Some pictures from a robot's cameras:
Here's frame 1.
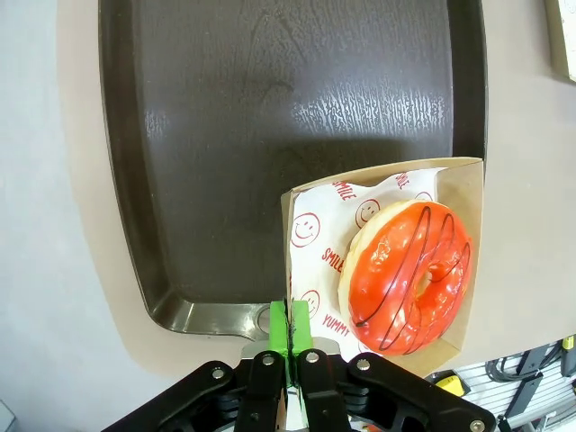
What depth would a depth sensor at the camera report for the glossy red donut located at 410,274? 6.3 inches
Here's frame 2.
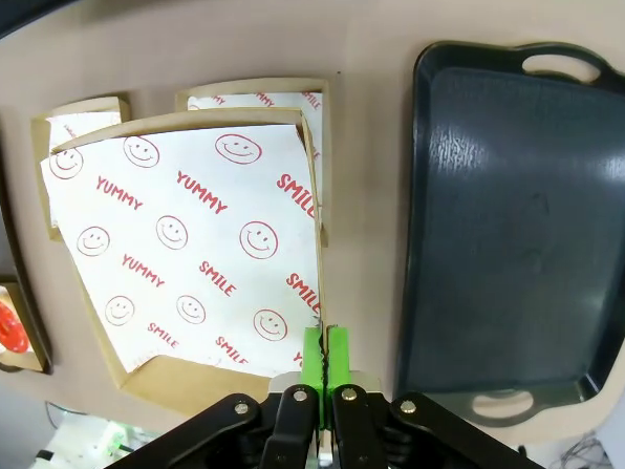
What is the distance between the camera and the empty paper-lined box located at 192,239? 6.1 inches
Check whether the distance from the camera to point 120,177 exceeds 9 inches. No
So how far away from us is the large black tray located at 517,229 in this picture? 13.0 inches
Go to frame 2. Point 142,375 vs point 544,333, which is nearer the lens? Point 142,375
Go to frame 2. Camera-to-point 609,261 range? 13.0 inches
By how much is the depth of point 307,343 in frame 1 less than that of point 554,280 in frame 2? 9.0 inches
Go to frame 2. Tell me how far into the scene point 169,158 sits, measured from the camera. 5.6 inches
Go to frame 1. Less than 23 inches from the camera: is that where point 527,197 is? Yes
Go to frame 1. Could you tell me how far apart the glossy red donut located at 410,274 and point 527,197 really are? 7.6 inches
